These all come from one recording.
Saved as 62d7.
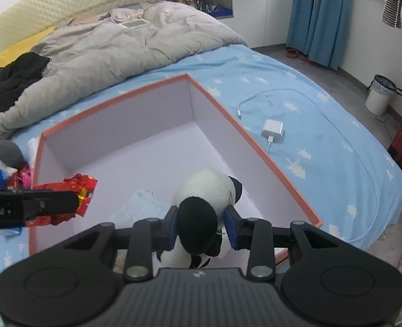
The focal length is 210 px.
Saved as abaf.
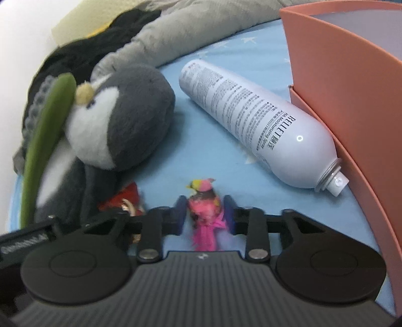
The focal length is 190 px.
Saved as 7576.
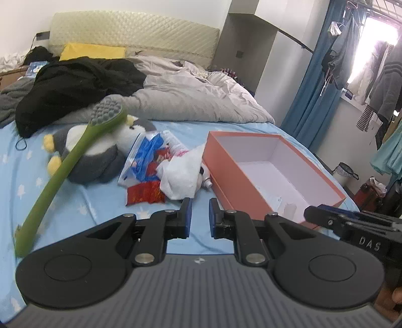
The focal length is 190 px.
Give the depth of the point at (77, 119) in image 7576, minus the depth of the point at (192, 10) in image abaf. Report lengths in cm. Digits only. 24.3
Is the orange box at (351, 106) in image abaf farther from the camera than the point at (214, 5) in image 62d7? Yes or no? No
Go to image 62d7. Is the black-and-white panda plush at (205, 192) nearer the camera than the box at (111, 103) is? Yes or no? Yes
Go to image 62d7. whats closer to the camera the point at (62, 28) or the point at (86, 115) point at (86, 115)
